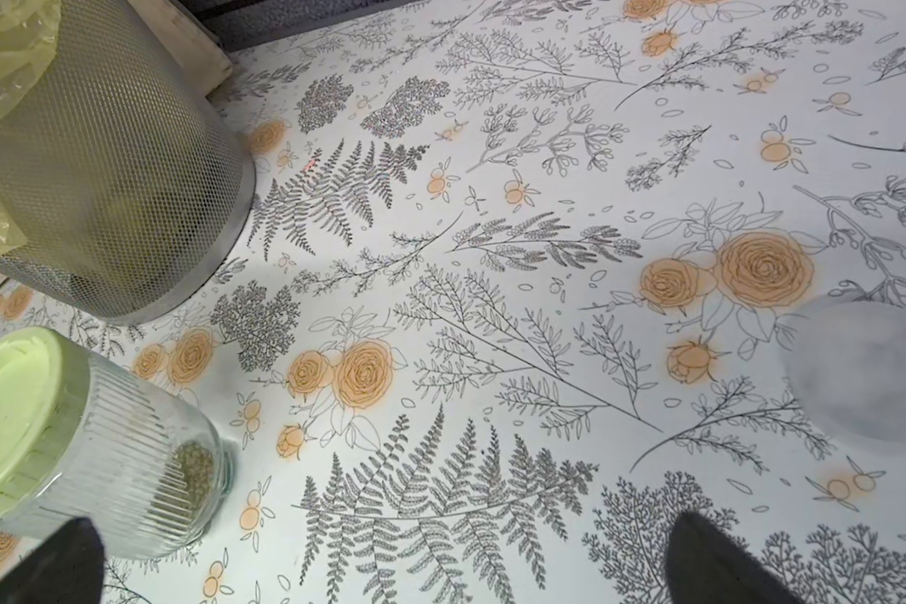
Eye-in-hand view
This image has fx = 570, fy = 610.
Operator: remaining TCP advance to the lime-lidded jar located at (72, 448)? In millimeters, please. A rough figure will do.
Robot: 117 mm
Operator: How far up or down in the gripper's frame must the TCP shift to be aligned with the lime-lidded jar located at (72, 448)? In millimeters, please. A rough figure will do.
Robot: down: 105 mm
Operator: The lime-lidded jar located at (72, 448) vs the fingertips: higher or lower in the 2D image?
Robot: higher
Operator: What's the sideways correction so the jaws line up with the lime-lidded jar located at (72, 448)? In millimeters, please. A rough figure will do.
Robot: left: 134 mm
